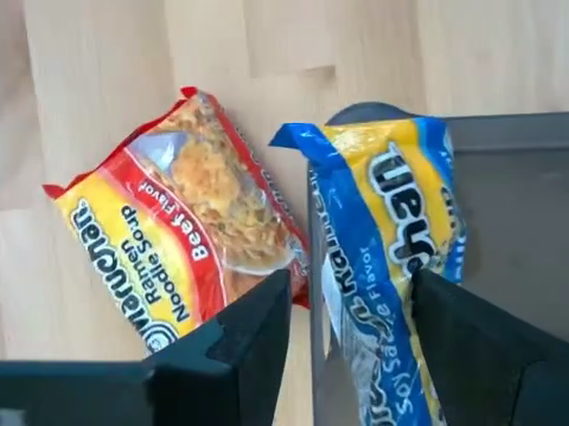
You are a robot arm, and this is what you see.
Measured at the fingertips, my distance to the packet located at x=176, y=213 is 0.121 m.
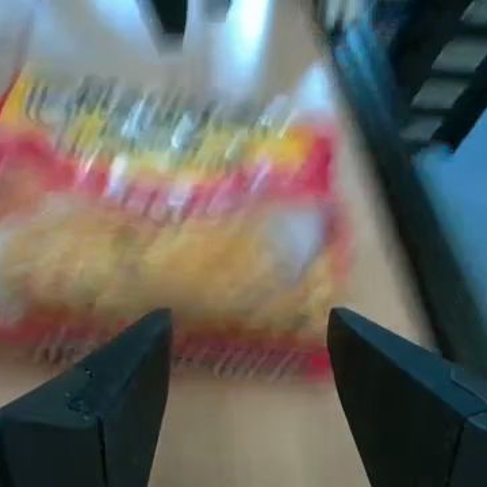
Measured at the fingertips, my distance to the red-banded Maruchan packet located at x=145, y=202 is 0.055 m.
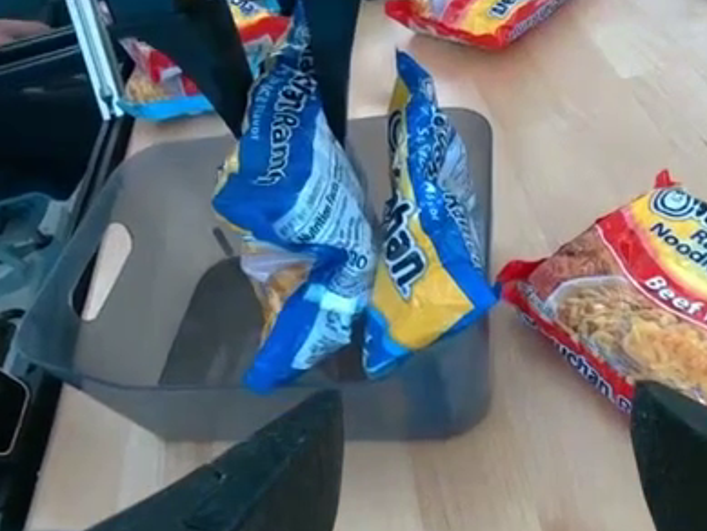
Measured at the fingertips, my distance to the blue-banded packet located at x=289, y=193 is 0.110 m.
